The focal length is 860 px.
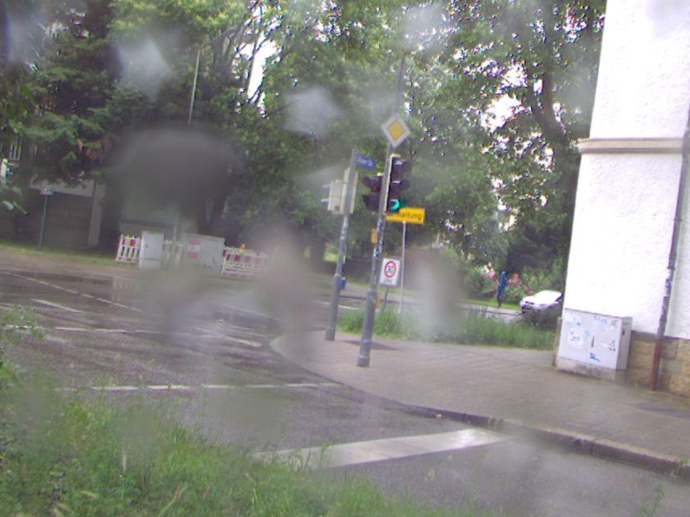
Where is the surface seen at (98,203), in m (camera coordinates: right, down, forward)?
(-13.43, -2.90, 47.45)

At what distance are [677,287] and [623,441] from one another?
5.13 metres

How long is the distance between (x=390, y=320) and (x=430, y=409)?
27.0 feet

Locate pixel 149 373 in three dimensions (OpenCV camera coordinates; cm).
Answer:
(-221, 125, 986)

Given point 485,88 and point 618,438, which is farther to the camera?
point 485,88

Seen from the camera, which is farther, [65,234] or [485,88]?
[65,234]

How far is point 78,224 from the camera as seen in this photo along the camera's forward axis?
4882 cm

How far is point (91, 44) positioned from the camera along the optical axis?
3593 cm

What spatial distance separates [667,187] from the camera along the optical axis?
13.6 metres

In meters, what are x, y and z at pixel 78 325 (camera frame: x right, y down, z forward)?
(-3.99, 0.97, 13.05)

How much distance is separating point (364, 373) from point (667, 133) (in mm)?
6205

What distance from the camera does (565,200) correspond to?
23.9 metres

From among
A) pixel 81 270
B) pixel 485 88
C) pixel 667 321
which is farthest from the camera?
pixel 81 270

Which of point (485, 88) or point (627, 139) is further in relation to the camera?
point (485, 88)

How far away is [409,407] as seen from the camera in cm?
1046

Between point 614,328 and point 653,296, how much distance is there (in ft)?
2.64

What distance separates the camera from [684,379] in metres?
13.0

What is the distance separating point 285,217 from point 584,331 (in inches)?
1125

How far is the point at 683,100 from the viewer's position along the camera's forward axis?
1349cm

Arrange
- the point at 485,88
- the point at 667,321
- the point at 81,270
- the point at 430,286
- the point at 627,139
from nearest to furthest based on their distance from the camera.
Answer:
the point at 667,321, the point at 627,139, the point at 485,88, the point at 81,270, the point at 430,286

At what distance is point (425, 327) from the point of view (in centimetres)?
1784

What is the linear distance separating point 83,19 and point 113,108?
5810 millimetres

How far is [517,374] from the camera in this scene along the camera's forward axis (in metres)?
13.6
